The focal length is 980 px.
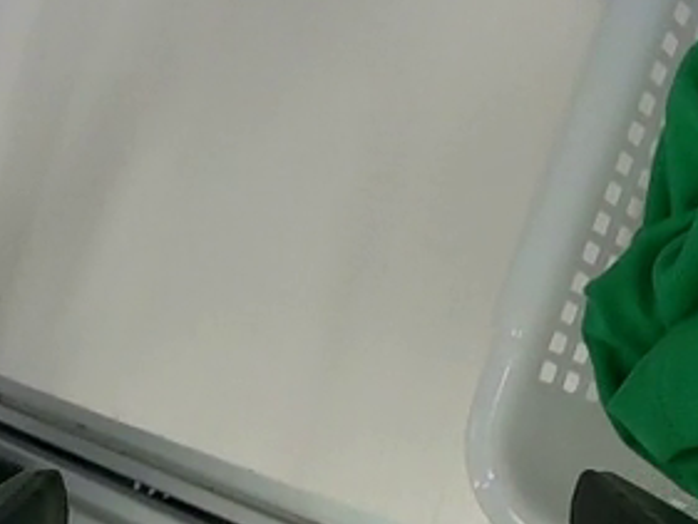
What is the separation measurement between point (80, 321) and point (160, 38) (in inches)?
7.00

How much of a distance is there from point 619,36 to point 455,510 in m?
0.21

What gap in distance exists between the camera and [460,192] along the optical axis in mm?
460

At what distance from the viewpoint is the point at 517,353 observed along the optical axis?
0.31m

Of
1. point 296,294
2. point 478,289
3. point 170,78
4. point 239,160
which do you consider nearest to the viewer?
point 478,289

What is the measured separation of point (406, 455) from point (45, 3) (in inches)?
16.66

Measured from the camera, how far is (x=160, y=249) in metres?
0.56

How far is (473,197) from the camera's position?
456 millimetres

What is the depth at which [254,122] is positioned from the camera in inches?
21.34

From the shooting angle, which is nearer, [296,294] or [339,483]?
[339,483]

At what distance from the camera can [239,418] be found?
0.50 meters

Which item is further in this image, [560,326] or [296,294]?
[296,294]

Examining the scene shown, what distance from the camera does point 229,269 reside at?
1.724ft

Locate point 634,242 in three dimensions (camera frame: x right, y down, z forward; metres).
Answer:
(0.088, -0.006, 0.304)

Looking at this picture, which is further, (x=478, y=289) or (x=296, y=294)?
(x=296, y=294)

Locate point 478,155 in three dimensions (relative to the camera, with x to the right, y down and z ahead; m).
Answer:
(0.060, -0.049, 0.460)

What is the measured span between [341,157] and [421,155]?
0.05 m

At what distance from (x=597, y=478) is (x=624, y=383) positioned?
0.537 feet

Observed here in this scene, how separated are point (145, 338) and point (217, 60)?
165 millimetres

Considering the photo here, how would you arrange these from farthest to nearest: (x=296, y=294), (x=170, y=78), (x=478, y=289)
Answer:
(x=170, y=78) > (x=296, y=294) > (x=478, y=289)

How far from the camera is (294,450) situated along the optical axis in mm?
474

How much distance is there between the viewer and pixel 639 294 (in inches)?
11.80

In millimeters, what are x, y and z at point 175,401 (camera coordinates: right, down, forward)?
(-95, 76, 524)
